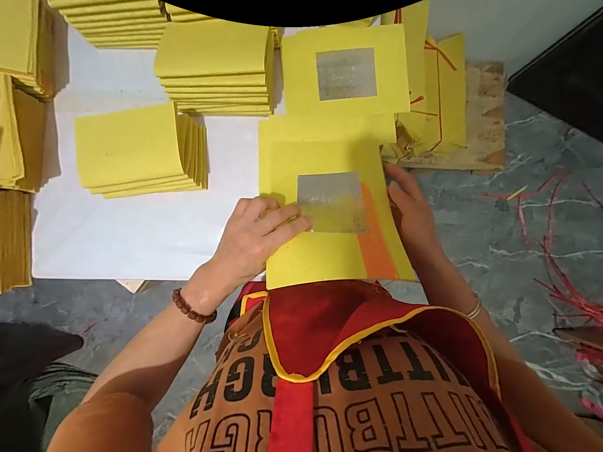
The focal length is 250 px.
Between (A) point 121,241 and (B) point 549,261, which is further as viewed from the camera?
(B) point 549,261

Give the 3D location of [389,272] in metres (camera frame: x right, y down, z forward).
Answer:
(0.090, 0.048, 0.260)

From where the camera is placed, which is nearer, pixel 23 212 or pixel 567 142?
pixel 23 212

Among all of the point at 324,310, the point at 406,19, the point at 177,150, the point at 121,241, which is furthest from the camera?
the point at 406,19

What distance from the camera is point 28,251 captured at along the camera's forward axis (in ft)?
1.484

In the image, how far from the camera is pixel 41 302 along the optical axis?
1354 mm

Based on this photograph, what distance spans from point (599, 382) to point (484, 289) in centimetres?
69.5

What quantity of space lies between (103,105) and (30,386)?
5.225 ft

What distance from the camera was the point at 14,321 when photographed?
135.4cm

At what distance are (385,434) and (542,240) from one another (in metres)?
1.751

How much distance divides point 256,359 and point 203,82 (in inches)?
14.96

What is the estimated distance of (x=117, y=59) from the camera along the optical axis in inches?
18.30

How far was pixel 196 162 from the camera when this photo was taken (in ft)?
1.403

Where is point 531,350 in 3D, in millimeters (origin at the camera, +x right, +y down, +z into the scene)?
(1181, 641, 1309)

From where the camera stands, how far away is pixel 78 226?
0.469m

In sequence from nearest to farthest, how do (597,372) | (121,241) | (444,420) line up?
(444,420), (121,241), (597,372)

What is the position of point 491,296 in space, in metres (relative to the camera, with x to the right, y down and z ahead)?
(1.033, 0.384, 1.385)

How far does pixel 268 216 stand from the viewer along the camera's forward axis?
0.295 meters

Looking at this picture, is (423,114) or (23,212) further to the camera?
(423,114)

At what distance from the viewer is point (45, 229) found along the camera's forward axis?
0.461 m

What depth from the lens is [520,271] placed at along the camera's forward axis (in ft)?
4.507

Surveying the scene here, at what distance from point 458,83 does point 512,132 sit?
0.717 meters

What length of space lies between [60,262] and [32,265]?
0.041 metres
